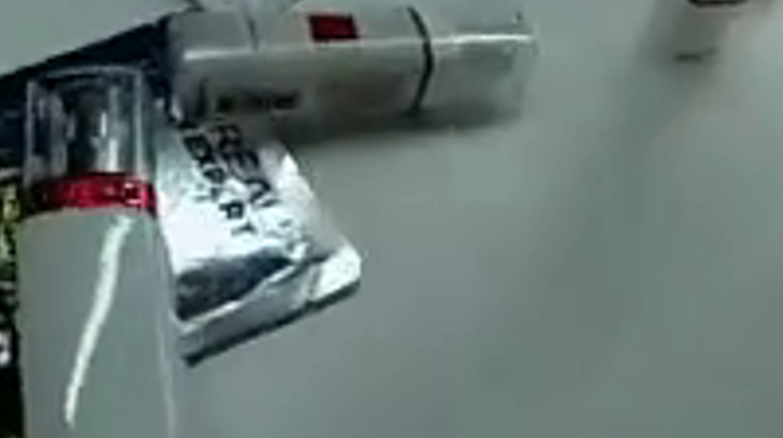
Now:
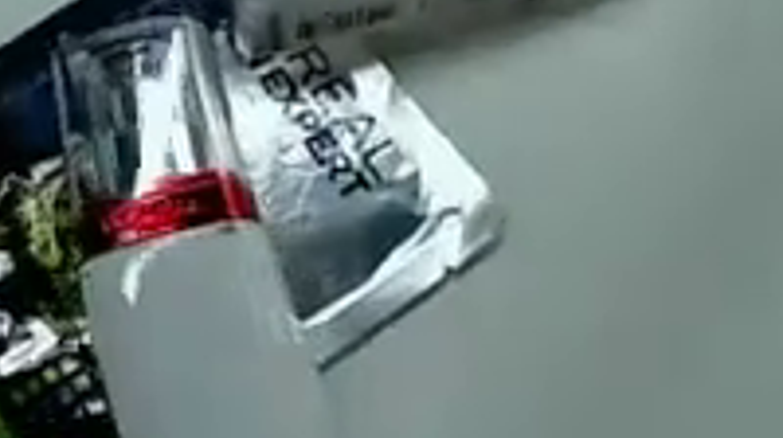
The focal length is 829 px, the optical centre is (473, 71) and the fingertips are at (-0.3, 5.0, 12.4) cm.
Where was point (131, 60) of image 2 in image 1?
[89, 95]
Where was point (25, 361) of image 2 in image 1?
out of view
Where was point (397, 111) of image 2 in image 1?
[289, 181]
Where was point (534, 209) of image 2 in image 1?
[393, 271]
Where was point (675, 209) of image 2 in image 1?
[512, 288]
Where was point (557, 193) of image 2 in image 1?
[417, 263]
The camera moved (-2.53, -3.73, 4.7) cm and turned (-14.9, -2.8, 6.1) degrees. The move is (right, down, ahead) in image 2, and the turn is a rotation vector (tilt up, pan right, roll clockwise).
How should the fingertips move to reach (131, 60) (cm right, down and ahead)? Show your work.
Same point in image 1: (89, 95)
Lens distortion: noticeable, but triangulation still works here
Corrected for the turn = (89, 95) rotated by (14.9, 2.8, -6.1) degrees = (123, -83)
Disparity in y = -83 - 60 = -143 px
Pixels from centre = -83 - 71 = -154 px
Depth = (focal length * move down - pixels from centre * move ahead) / disparity = (829 * (-3.73) - (-154) * 4.7) / (-143) = (-3092.17 - (-723.8)) / (-143) = -2368.37 / (-143) = 16.6 cm
Right of the camera ~ -7.3 cm
Down from the camera ~ -0.2 cm
From the fingertips = (right, down, depth) - fingertips = (-7.3, -0.2, 16.6) - (-0.3, 5.0, 12.4) = (-7.0, -5.2, 4.2) cm
Between the fingers? no
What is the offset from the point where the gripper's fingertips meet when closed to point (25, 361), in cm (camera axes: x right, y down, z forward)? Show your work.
Same point in image 1: out of view, so can't triangulate
Depth by eye ~ 16.4 cm
Right of the camera ~ -10.4 cm
Down from the camera ~ 6.8 cm
From the fingertips = (right, down, depth) - fingertips = (-10.4, 6.8, 16.4) - (-0.3, 5.0, 12.4) = (-10.1, 1.8, 4.0) cm
Between the fingers? no
